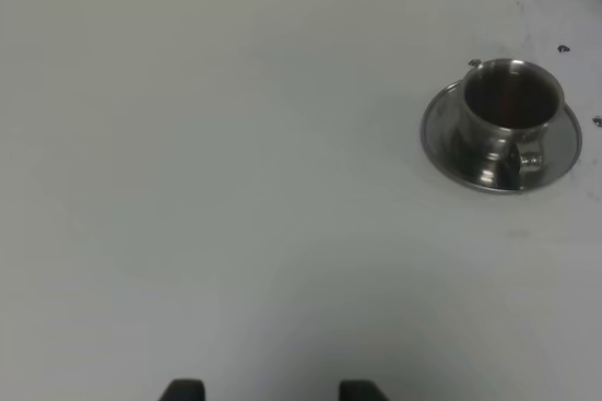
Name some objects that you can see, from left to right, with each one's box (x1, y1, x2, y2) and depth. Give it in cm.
- metal saucer: [421, 81, 582, 193], 42.4 cm
- metal cup: [456, 59, 565, 184], 42.4 cm

